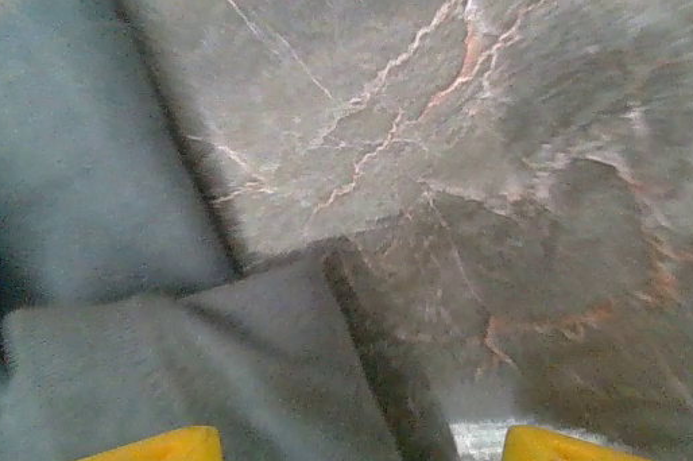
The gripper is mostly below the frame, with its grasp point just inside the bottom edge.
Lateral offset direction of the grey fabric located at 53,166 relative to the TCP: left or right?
Hmm, left.

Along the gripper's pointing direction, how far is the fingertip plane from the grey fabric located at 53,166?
Approximately 5.7 cm.

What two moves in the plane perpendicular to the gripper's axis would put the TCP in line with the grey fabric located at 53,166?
Move 7.6 cm to the left and 3.5 cm up.

